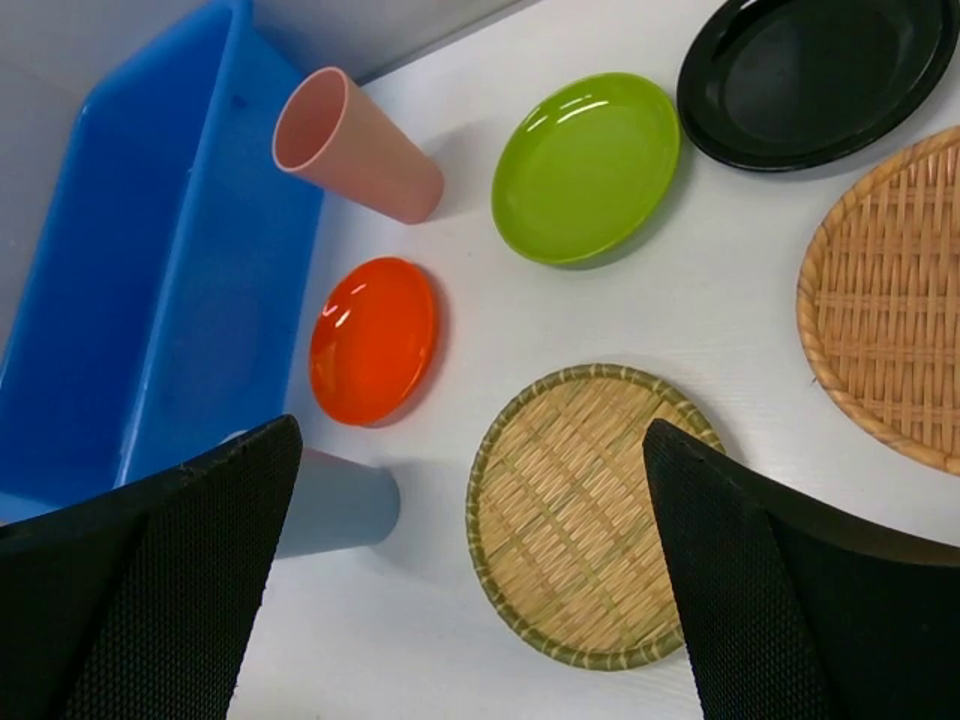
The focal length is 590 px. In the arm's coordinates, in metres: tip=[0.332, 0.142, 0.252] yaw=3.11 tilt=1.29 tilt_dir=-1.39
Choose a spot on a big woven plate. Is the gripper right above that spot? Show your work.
Big woven plate: pixel (561, 525)
Going straight down, the gripper lands at: (731, 507)
Gap right in the picture ≈ -0.102 m
Gap up in the picture ≈ -0.006 m
Picture right, in the arm's axes = (cos(yaw), sin(yaw)) = (cos(3.11), sin(3.11)) = (-1.000, 0.032)
Picture up, in the arm's axes = (-sin(yaw), cos(yaw)) = (-0.032, -1.000)
Move = gap right × picture right + gap up × picture up = -0.102 × (-1.000, 0.032) + (-0.006) × (-0.032, -1.000) = (0.102, 0.003) m
Goal = tip + move = (0.332, 0.142) + (0.102, 0.003) = (0.434, 0.145) m
Length of the move = √(0.102² + 0.003²) = 0.102 m
Lined up (within 0.02 m)? 0.102 ≥ 0.02, so no
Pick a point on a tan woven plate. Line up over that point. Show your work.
Tan woven plate: pixel (878, 303)
Going straight down, the gripper lands at: (731, 507)
Gap right in the picture ≈ 0.090 m
Gap up in the picture ≈ 0.095 m
Picture right, in the arm's axes = (cos(yaw), sin(yaw)) = (cos(3.11), sin(3.11)) = (-1.000, 0.032)
Picture up, in the arm's axes = (-sin(yaw), cos(yaw)) = (-0.032, -1.000)
Move = gap right × picture right + gap up × picture up = 0.090 × (-1.000, 0.032) + 0.095 × (-0.032, -1.000) = (-0.093, -0.092) m
Goal = tip + move = (0.332, 0.142) + (-0.093, -0.092) = (0.239, 0.050) m
Length of the move = √((-0.093)² + (-0.092)²) = 0.131 m
Lined up before the move (within 0.02 m)? 0.131 ≥ 0.02, so no
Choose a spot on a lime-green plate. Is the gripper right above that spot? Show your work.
Lime-green plate: pixel (585, 171)
Going straight down, the gripper lands at: (731, 507)
Gap right in the picture ≈ -0.068 m
Gap up in the picture ≈ 0.245 m
Picture right, in the arm's axes = (cos(yaw), sin(yaw)) = (cos(3.11), sin(3.11)) = (-1.000, 0.032)
Picture up, in the arm's axes = (-sin(yaw), cos(yaw)) = (-0.032, -1.000)
Move = gap right × picture right + gap up × picture up = -0.068 × (-1.000, 0.032) + 0.245 × (-0.032, -1.000) = (0.060, -0.247) m
Goal = tip + move = (0.332, 0.142) + (0.060, -0.247) = (0.392, -0.105) m
Length of the move = √(0.060² + (-0.247)²) = 0.254 m
Lined up (within 0.02 m)? 0.254 ≥ 0.02, so no
